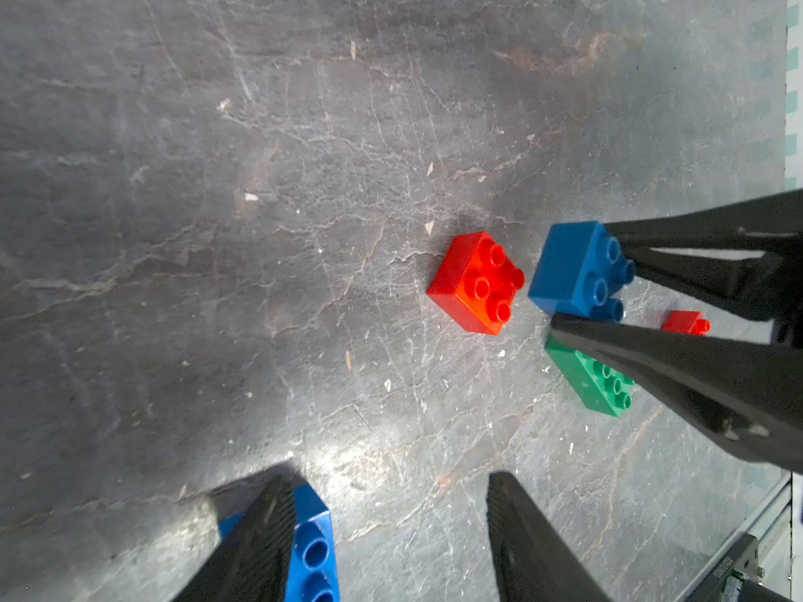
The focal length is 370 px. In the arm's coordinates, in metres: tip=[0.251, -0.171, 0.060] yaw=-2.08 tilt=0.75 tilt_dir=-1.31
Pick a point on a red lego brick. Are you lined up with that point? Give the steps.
Red lego brick: pixel (476, 285)
Where the gripper would land if it went straight down: (314, 439)
Error right in the image ≈ 0.064 m
Error up in the image ≈ 0.054 m
Image right, in the arm's axes = (cos(yaw), sin(yaw)) = (cos(-2.08), sin(-2.08)) = (-0.487, -0.873)
Image up, in the arm's axes = (-sin(yaw), cos(yaw)) = (0.873, -0.487)
Move = error right × image right + error up × image up = 0.064 × (-0.487, -0.873) + 0.054 × (0.873, -0.487) = (0.016, -0.082) m
Target = tip + move = (0.251, -0.171) + (0.016, -0.082) = (0.267, -0.253) m
Distance to move = √(0.016² + (-0.082)²) = 0.084 m
Lined up (within 0.02 m)? 0.084 ≥ 0.02, so no
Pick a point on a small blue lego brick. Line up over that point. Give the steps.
Small blue lego brick: pixel (585, 269)
Where the gripper would land if it went straight down: (314, 439)
Error right in the image ≈ 0.081 m
Error up in the image ≈ 0.059 m
Image right, in the arm's axes = (cos(yaw), sin(yaw)) = (cos(-2.08), sin(-2.08)) = (-0.487, -0.873)
Image up, in the arm's axes = (-sin(yaw), cos(yaw)) = (0.873, -0.487)
Move = error right × image right + error up × image up = 0.081 × (-0.487, -0.873) + 0.059 × (0.873, -0.487) = (0.012, -0.099) m
Target = tip + move = (0.251, -0.171) + (0.012, -0.099) = (0.263, -0.270) m
Distance to move = √(0.012² + (-0.099)²) = 0.100 m
Lined up to begin with (within 0.02 m)? 0.100 ≥ 0.02, so no
